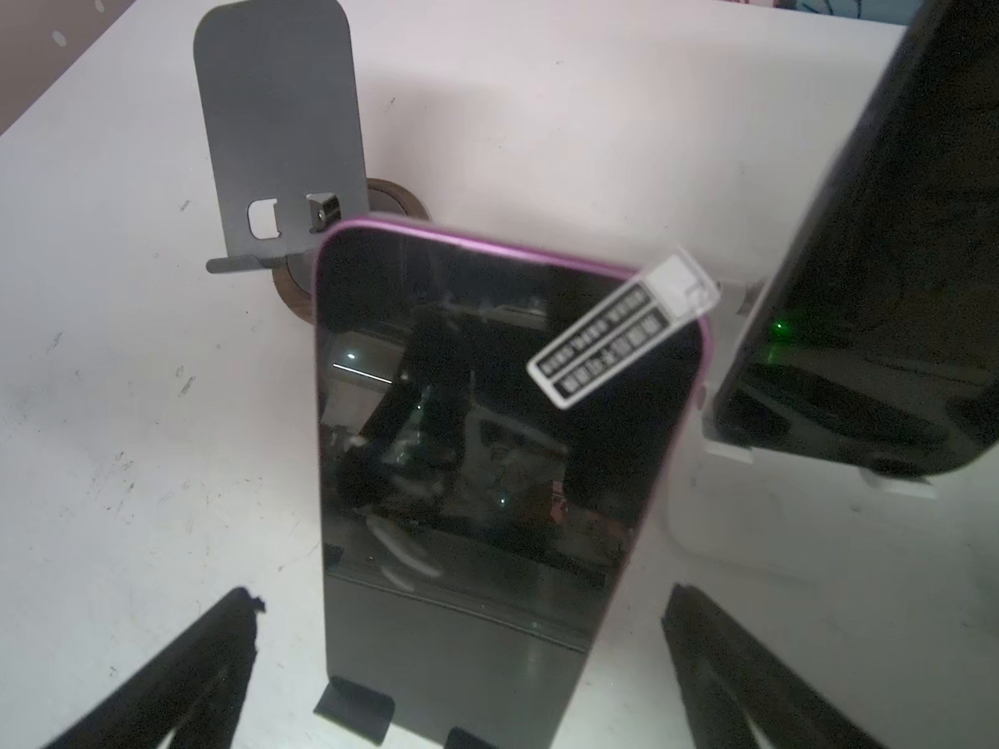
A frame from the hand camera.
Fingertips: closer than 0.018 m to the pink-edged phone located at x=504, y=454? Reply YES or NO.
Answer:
NO.
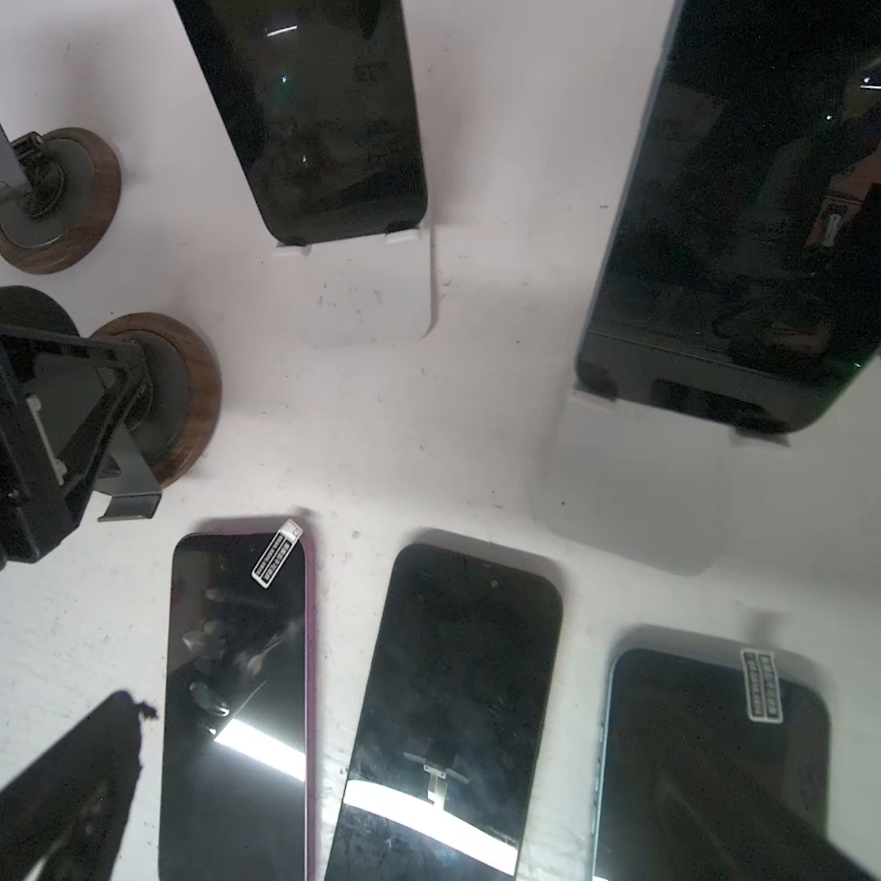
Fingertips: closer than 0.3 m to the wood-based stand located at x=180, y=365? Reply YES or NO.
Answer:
YES.
